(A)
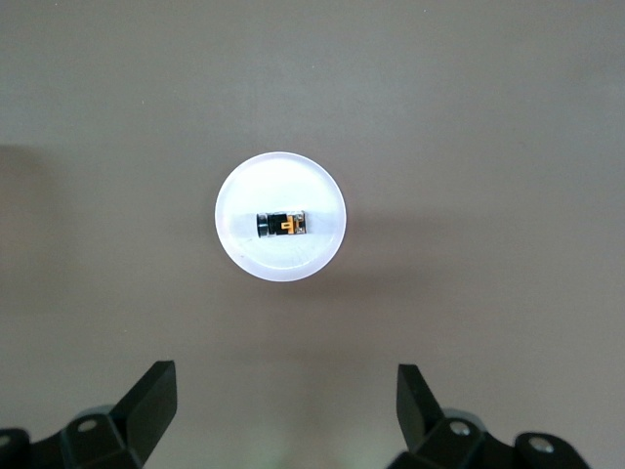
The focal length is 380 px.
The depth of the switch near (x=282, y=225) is 51 centimeters.
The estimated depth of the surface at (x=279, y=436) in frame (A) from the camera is 63 centimeters.
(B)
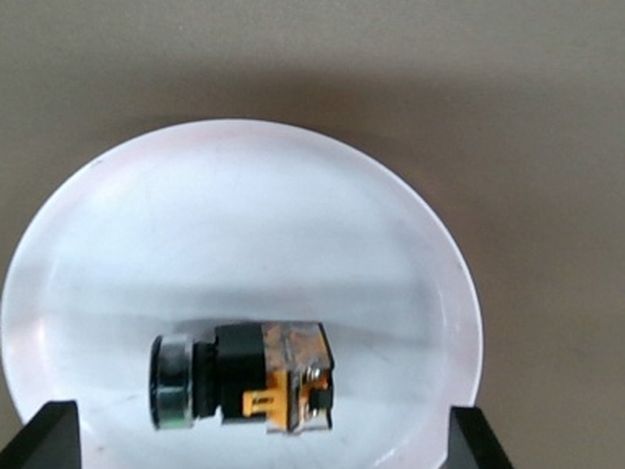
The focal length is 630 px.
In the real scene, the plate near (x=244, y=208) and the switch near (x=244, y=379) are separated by 6 centimeters, point to point.
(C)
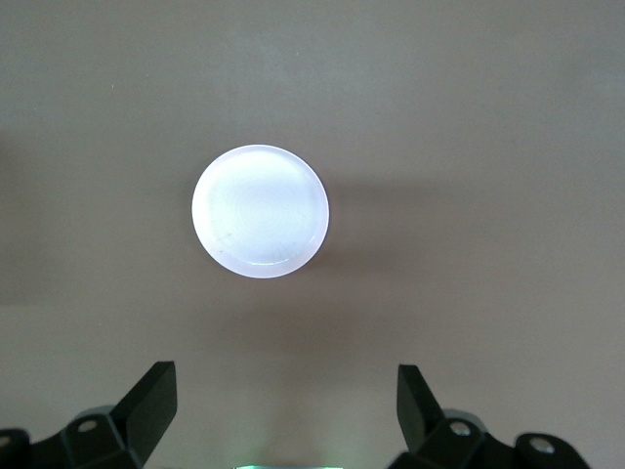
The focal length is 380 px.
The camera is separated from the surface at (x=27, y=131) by 50 centimeters.
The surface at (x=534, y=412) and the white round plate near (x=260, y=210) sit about 56 centimeters from each other.
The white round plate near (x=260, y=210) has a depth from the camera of 53 centimeters.
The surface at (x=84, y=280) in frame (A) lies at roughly 58 centimeters from the camera.
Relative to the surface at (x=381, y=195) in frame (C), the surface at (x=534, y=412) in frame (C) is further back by 10 centimeters.
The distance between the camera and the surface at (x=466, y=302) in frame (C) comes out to 57 centimeters.
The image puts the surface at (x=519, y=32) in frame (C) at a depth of 47 centimeters.
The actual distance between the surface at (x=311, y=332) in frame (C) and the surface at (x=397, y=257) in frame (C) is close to 18 centimeters.
